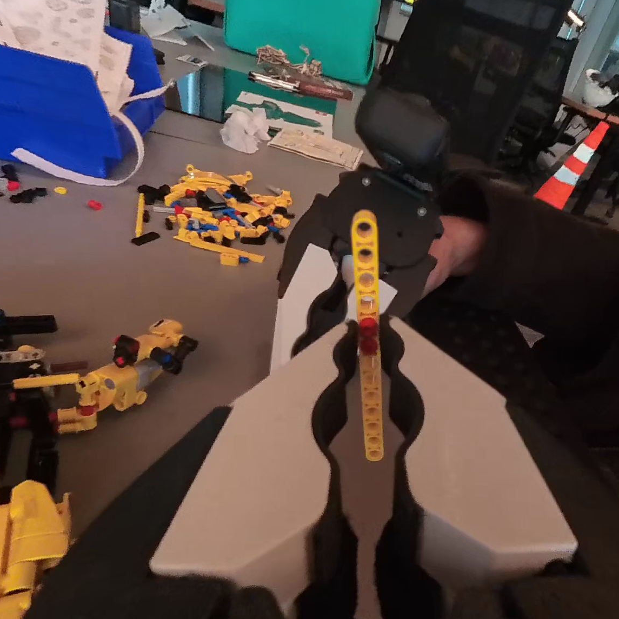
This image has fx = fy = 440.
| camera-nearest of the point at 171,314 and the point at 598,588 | the point at 598,588 |
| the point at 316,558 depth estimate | 67 mm |
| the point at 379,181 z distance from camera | 286 mm |
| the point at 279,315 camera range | 279 mm |
